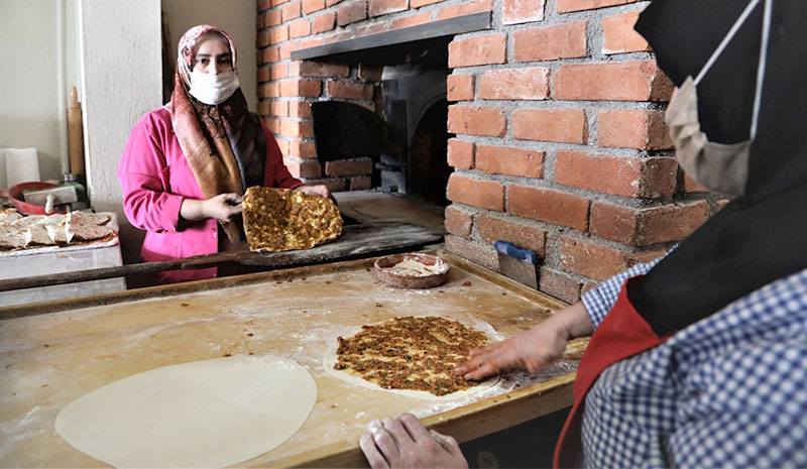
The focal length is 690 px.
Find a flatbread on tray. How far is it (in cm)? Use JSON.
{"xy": [287, 219], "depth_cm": 202.0}
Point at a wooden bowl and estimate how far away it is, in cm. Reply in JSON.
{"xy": [412, 277], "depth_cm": 168.2}
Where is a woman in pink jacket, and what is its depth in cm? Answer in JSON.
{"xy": [198, 158], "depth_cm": 213.7}
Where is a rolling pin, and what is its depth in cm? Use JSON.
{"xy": [75, 134], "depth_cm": 278.2}
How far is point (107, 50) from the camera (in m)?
2.539
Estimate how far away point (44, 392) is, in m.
1.240
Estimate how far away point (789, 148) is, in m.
0.915
